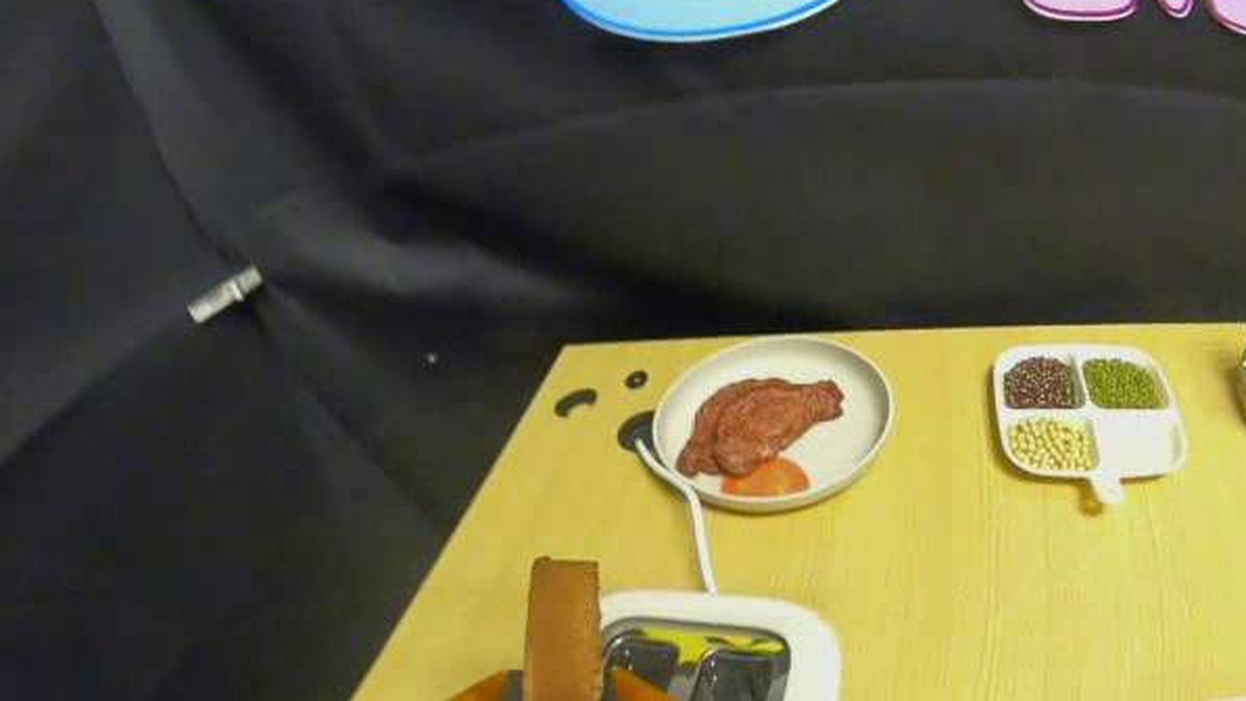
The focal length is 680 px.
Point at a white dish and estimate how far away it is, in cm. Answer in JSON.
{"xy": [833, 451], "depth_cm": 50.7}
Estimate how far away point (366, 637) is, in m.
0.909
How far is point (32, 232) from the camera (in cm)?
55.6
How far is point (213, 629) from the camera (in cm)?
72.1
